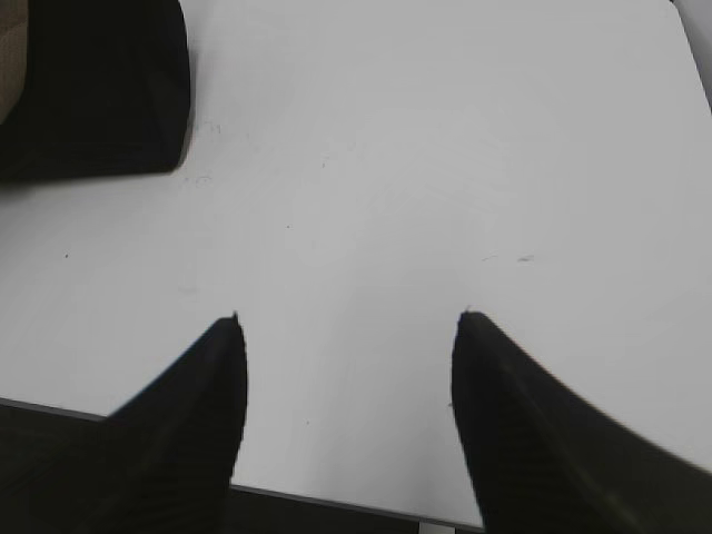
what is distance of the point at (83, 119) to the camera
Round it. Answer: Maybe 0.37 meters.
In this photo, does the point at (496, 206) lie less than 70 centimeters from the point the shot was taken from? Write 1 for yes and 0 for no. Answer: 1
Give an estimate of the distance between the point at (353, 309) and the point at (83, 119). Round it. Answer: Roughly 0.22 meters.
